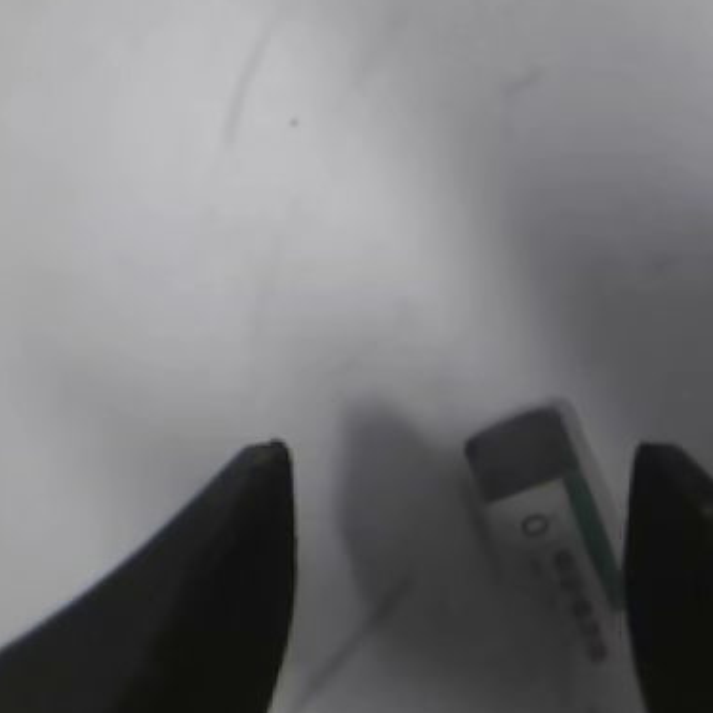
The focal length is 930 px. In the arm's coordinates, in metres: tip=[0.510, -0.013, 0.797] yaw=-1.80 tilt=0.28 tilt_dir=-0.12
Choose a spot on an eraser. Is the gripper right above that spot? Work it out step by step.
Eraser: pixel (548, 527)
Going straight down, the gripper lands at: (461, 482)
Gap right in the picture: about 0.013 m
Gap up in the picture: about -0.006 m
Picture right, in the arm's axes = (cos(yaw), sin(yaw)) = (cos(-1.80), sin(-1.80)) = (-0.227, -0.974)
Picture up, in the arm's axes = (-sin(yaw), cos(yaw)) = (0.974, -0.227)
Move = gap right * picture right + gap up * picture up = 0.013 * (-0.227, -0.974) + (-0.006) * (0.974, -0.227) = (-0.009, -0.011) m
Target = tip + move = (0.510, -0.013) + (-0.009, -0.011) = (0.501, -0.024) m
Length of the move = sqrt((-0.009)^2 + (-0.011)^2) = 0.014 m
Lined up (within 0.02 m)? 0.014 < 0.02, so yes
